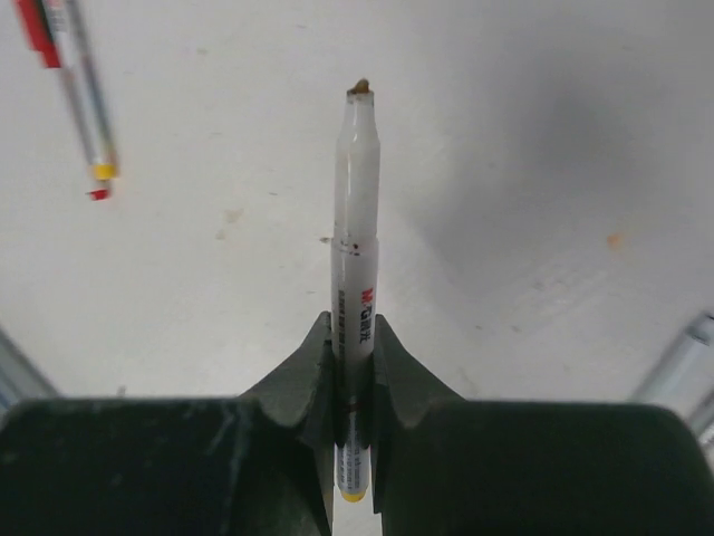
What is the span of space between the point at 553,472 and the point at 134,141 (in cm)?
26.1

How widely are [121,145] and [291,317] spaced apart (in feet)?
0.443

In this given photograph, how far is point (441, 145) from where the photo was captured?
191 millimetres

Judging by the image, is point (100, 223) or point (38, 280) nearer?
point (100, 223)

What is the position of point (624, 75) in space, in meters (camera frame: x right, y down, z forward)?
(0.102, -0.075, 0.164)

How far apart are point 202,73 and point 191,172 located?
0.050 metres

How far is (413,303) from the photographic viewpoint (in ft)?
0.700

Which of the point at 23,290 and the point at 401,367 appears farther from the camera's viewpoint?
the point at 23,290

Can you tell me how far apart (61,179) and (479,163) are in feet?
0.791

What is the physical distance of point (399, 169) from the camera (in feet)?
0.652

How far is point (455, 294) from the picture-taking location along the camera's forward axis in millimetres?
206

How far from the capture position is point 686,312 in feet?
0.587

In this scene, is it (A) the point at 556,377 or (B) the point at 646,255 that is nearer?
(B) the point at 646,255

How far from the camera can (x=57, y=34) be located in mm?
222

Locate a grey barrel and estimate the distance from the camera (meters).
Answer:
(681, 369), 0.181 meters

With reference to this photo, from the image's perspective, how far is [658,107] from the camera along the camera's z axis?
16.4 cm

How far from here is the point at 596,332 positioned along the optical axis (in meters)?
0.192

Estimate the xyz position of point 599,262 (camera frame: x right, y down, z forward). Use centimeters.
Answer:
(10.3, -0.3, 18.4)

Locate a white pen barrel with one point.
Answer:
(357,201)
